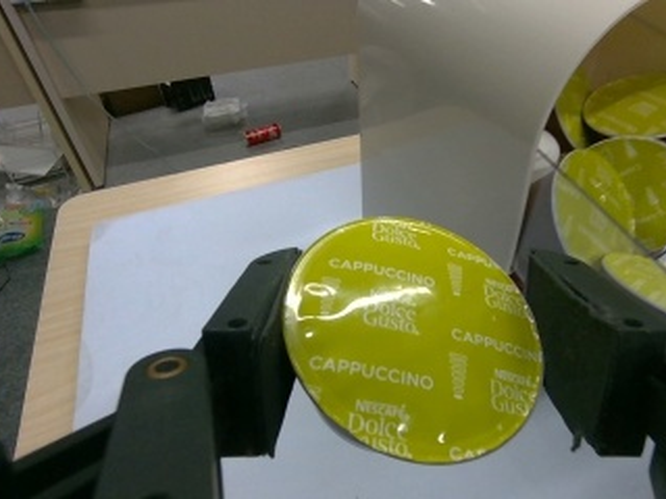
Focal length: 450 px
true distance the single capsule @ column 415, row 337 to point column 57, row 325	35.2 cm
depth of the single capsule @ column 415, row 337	8.3 cm
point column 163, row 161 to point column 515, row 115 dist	180.3 cm
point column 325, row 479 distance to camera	23.4 cm
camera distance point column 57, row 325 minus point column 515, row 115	20.2 cm
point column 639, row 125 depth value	19.0 cm
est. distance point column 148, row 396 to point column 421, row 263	5.4 cm
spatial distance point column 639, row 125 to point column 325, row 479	23.0 cm
